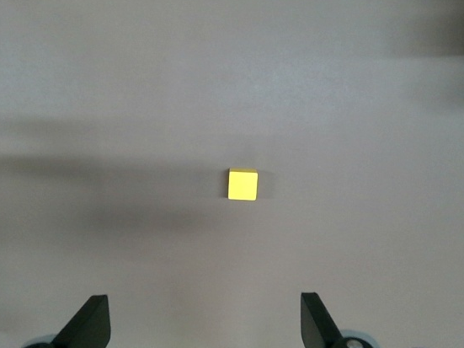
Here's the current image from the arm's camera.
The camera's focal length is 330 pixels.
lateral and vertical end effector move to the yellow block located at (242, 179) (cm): 4.2 right, then 1.4 up
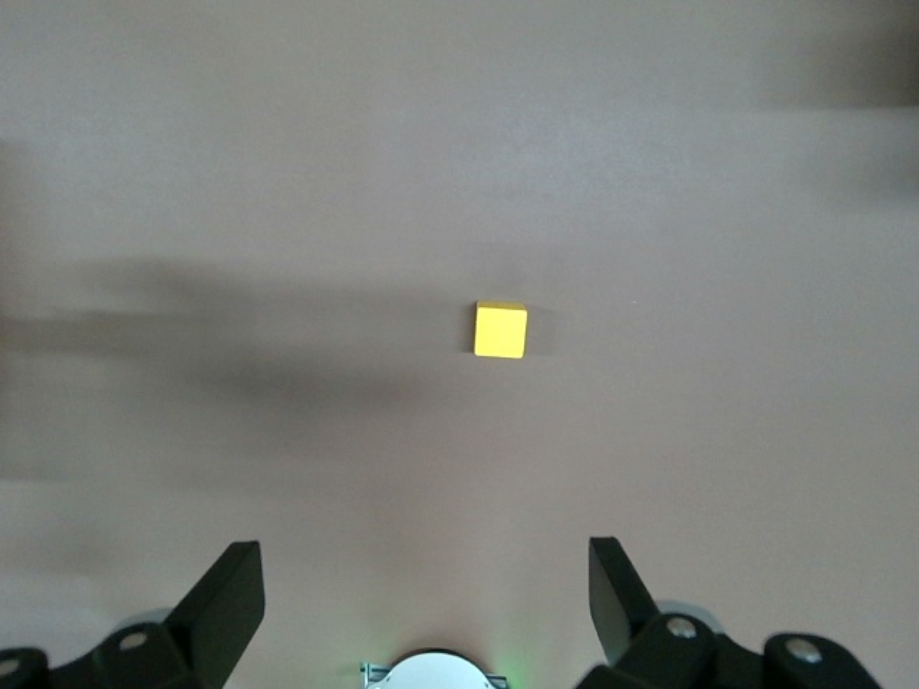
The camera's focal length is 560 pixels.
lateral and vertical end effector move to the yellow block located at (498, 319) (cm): 5.0 right, then 4.1 up
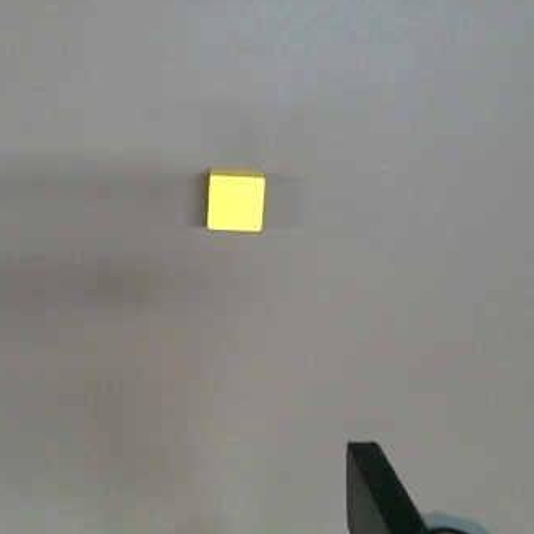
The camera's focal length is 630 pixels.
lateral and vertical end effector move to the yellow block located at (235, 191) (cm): 4.2 right, then 4.5 up
